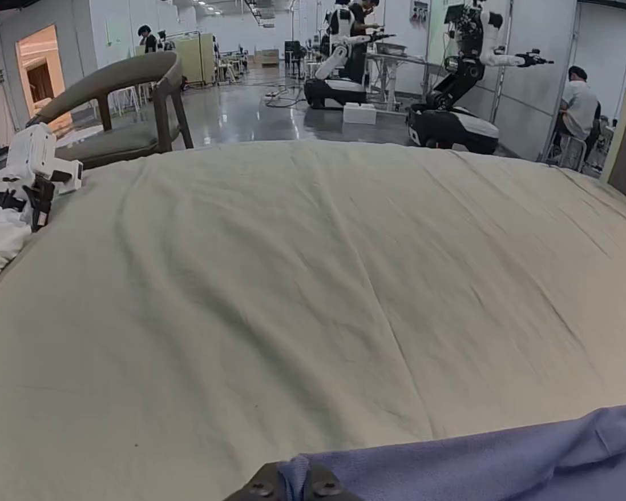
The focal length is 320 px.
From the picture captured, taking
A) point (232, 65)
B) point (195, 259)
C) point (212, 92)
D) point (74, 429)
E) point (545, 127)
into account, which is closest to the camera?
point (74, 429)

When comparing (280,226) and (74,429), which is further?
(280,226)

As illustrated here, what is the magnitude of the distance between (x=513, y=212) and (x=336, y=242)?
35.8cm

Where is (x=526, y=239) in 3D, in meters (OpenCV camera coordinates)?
(0.332, -0.035, 0.441)

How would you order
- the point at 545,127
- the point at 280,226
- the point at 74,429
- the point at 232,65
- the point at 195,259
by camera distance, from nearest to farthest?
the point at 74,429 < the point at 195,259 < the point at 280,226 < the point at 545,127 < the point at 232,65

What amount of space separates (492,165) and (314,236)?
60.6cm

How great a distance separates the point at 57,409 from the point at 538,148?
10.432 feet

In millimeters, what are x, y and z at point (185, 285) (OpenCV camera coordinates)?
(-132, 33, 317)

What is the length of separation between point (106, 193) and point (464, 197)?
0.663 metres

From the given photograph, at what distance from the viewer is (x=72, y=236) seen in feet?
1.386

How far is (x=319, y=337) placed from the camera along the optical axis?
0.265 metres

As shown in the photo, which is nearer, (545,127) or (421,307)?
(421,307)

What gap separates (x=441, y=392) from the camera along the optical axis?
22.1cm

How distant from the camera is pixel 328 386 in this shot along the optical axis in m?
0.224

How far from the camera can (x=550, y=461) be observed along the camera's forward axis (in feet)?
0.460

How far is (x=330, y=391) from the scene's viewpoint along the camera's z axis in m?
0.221

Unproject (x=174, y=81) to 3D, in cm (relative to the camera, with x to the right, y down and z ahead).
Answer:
(-47.2, -63.1, 101.6)

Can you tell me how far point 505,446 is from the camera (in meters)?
0.149

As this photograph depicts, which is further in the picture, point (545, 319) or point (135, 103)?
point (135, 103)

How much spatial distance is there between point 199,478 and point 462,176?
68.1cm

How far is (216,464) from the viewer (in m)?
0.168

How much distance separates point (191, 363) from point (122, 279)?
16.1 centimetres

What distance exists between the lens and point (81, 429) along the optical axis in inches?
6.97
